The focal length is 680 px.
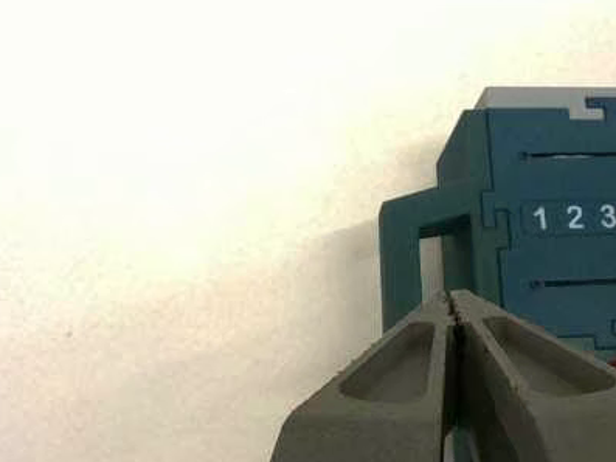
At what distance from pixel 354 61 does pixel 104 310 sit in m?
0.19

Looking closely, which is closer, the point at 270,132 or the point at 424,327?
the point at 424,327

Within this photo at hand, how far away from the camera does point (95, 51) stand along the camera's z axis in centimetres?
37.9

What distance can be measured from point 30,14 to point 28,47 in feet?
0.06

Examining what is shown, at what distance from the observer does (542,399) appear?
0.08 m

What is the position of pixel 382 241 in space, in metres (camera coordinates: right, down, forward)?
(0.031, 0.004, 0.272)

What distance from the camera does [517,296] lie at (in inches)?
10.40

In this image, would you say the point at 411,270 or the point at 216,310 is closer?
the point at 411,270

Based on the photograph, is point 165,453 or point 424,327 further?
point 165,453

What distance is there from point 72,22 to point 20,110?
0.06 m

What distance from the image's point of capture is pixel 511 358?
0.10m

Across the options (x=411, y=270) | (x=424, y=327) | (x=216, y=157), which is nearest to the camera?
(x=424, y=327)

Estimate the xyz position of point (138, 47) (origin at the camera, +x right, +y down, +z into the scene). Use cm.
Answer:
(-9.1, -10.1, 37.9)

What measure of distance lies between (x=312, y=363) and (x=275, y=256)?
58mm

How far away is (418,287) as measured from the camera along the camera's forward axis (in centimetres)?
26.6

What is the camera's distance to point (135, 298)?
0.35m

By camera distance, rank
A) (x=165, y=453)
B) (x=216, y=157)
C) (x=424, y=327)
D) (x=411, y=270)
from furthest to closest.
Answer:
(x=216, y=157)
(x=165, y=453)
(x=411, y=270)
(x=424, y=327)

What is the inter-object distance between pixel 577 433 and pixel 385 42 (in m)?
0.33

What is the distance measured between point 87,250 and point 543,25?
0.924 feet

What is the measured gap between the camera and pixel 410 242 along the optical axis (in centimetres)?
27.0

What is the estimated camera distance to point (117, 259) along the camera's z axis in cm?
35.6

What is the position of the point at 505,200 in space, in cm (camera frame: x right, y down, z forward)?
(8.2, -1.3, 27.2)

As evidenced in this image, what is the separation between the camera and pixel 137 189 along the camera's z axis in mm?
363
